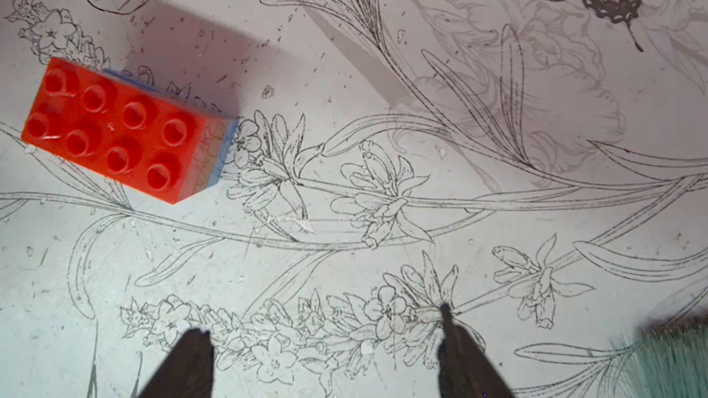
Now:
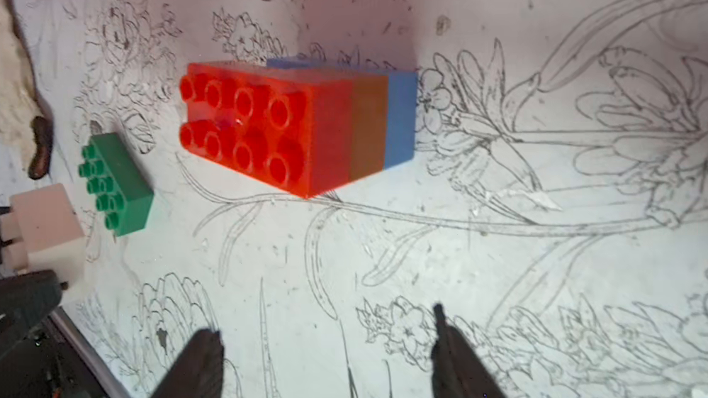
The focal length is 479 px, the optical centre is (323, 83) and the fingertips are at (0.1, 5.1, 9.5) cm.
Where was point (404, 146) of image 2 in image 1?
[216, 173]
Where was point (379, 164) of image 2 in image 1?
[205, 184]
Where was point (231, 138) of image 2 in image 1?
[98, 140]
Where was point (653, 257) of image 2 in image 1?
[360, 265]
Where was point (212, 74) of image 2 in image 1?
[88, 77]
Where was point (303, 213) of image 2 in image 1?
[82, 216]
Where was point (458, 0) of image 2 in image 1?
[283, 79]
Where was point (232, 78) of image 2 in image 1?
[115, 88]
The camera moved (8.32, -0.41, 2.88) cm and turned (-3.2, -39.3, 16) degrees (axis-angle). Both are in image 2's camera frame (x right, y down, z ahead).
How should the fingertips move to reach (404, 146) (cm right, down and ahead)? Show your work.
Same point in image 1: (216, 173)
Lens distortion: small
Corrected for the turn = (216, 173) rotated by (3.2, 39.3, -16) degrees = (589, 131)
Parallax in x = 589 - 404 = 185 px
Pixels from centre = 589 - 323 = 266 px
Depth = (focal length * move right - pixels from centre * move ahead) / parallax = (479 * 8.32 - 266 * 2.88) / 185 = (3985.28 - 766.08) / 185 = 3219.2 / 185 = 17.4 cm
Right of the camera: about 2.9 cm
Down from the camera: about 2.1 cm
From the fingertips = (right, down, depth) - fingertips = (2.9, 2.1, 17.4) - (0.1, 5.1, 9.5) = (2.8, -3.0, 7.9) cm
Would closing now pinch that exact spot? no
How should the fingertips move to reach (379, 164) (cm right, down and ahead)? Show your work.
Same point in image 1: (205, 184)
Lens distortion: small
Corrected for the turn = (205, 184) rotated by (3.2, 39.3, -16) degrees = (579, 145)
Parallax in x = 579 - 379 = 200 px
Pixels from centre = 579 - 323 = 256 px
Depth = (focal length * move right - pixels from centre * move ahead) / parallax = (479 * 8.32 - 256 * 2.88) / 200 = (3985.28 - 737.28) / 200 = 3248 / 200 = 16.2 cm
Right of the camera: about 1.9 cm
Down from the camera: about 2.5 cm
From the fingertips = (right, down, depth) - fingertips = (1.9, 2.5, 16.2) - (0.1, 5.1, 9.5) = (1.8, -2.6, 6.7) cm
Would closing now pinch that exact spot? no
